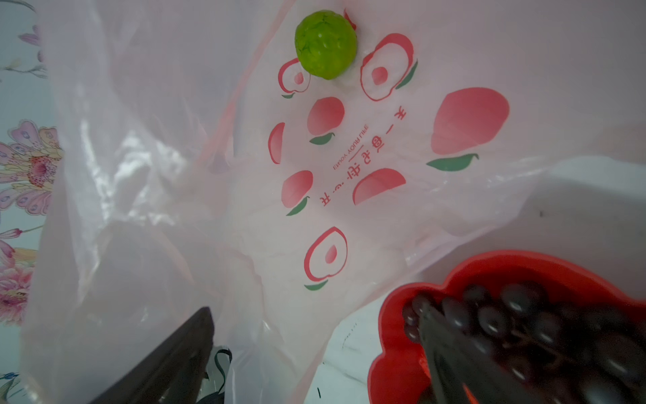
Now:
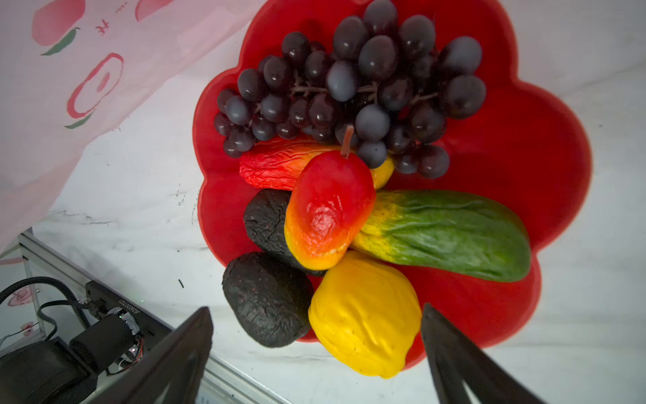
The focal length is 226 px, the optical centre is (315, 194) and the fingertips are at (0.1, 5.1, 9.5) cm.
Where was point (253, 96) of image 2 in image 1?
[465, 330]
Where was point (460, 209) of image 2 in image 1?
out of view
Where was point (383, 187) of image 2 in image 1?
out of view
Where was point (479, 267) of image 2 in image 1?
out of view
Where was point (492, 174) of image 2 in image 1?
out of view
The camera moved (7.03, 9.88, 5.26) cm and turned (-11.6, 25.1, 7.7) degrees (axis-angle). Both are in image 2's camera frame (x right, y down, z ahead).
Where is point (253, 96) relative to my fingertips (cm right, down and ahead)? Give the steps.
In image 1: (465, 330)
Lens distortion: small, but non-square pixels can throw off triangulation
Depth by eye ≈ 14.3 cm
Right of the camera ≈ -3.9 cm
Down from the camera ≈ -5.8 cm
Offset = (right, down, depth) - fingertips = (-3.9, -5.8, 14.3) - (0.1, 5.1, 9.5) = (-4.0, -10.9, 4.8) cm
Between the fingers? no
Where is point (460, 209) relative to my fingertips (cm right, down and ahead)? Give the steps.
In image 1: out of view, so can't triangulate
Depth by eye ≈ 12.5 cm
Right of the camera = (x - centre x) * depth / focal length = (460 - 315) * 12.5 / 226 = 8.0 cm
Down from the camera = (y - centre y) * depth / focal length = (209 - 194) * 12.5 / 226 = 0.8 cm
Offset = (right, down, depth) - fingertips = (8.0, 0.8, 12.5) - (0.1, 5.1, 9.5) = (7.9, -4.3, 3.0) cm
Between the fingers? no
